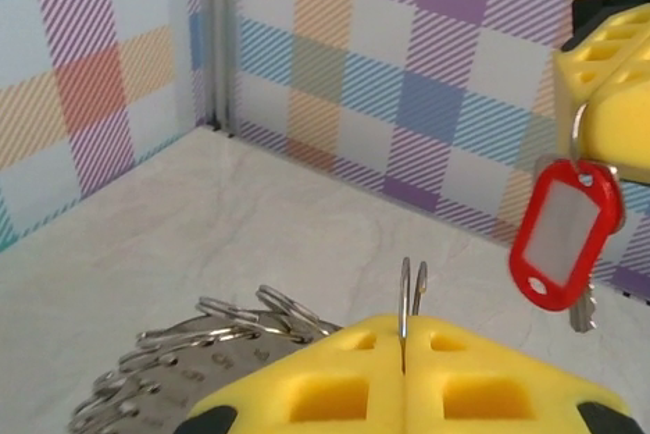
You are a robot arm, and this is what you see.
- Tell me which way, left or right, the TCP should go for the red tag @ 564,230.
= right
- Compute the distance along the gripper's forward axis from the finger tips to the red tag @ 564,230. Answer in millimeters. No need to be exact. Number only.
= 47
